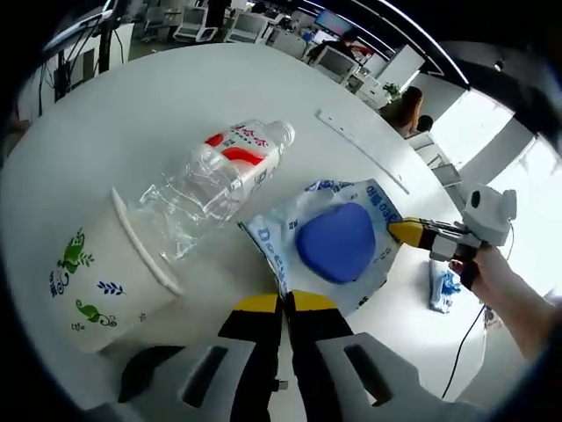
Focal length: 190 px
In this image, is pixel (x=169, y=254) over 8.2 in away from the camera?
No
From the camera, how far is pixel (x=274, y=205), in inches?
7.1 in
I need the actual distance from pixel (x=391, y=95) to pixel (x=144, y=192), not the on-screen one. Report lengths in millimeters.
3826 mm
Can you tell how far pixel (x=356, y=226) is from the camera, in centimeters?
19.5 cm
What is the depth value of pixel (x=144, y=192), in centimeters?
12.3 cm
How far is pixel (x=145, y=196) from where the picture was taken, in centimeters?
12.2 cm
